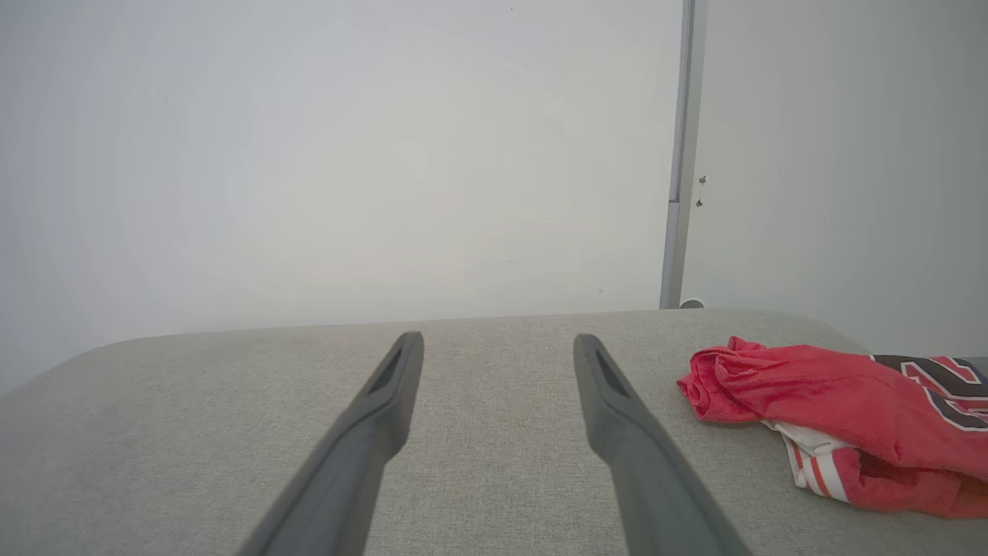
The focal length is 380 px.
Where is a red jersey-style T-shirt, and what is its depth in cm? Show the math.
Pixel: (834, 401)
Edges: (827, 497), (842, 352)
Apparent span = sqrt((842 - 827)^2 + (497 - 352)^2) = 146 px
True span ≈ 9.5 cm
Distance = focal length * true span / apparent span = 380 * 9.5 / 146 = 24.7 cm
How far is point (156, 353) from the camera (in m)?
0.51
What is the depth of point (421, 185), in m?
0.62
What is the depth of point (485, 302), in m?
0.69
